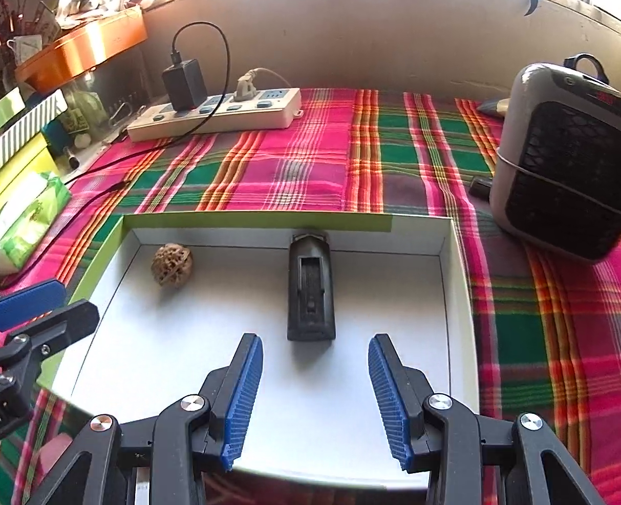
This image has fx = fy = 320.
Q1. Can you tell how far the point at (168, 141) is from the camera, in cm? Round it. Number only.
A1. 38

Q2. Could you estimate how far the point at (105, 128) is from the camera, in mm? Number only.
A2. 450

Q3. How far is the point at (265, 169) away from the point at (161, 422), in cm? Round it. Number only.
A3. 26

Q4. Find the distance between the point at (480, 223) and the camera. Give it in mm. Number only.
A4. 220

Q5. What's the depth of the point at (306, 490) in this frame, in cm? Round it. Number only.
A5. 12

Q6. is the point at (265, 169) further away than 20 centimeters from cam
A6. Yes.

